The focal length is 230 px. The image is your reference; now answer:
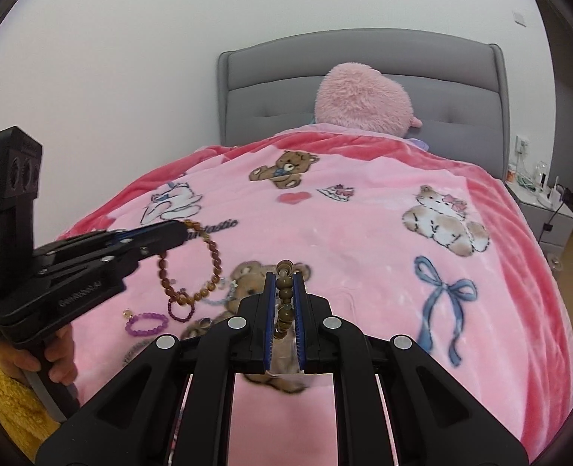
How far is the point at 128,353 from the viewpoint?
245 mm

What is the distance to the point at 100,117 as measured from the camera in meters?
0.65

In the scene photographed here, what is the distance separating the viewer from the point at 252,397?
0.697 feet

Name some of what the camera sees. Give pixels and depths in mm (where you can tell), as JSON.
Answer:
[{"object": "olive-brown bead bracelet", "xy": [285, 297]}, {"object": "pink blanket", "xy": [359, 230], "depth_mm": 441}]

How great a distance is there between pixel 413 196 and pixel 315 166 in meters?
0.32

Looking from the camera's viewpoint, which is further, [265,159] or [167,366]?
[265,159]

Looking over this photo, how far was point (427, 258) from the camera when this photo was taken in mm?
347

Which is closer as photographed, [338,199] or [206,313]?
[206,313]

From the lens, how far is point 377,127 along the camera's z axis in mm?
775

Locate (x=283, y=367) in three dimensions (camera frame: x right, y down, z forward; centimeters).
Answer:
(-0.3, 16.1, 24.2)

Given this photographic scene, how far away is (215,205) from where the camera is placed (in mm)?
588

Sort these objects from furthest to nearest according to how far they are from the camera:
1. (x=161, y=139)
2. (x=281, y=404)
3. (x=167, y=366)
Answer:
(x=161, y=139), (x=281, y=404), (x=167, y=366)

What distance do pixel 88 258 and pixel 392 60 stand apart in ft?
3.79

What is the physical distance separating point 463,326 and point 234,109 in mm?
1375

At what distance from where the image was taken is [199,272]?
402 mm

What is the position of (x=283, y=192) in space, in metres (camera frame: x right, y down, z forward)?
(-0.009, -0.108, 0.612)

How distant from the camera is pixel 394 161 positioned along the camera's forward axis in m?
0.64

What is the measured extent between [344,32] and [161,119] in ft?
3.33
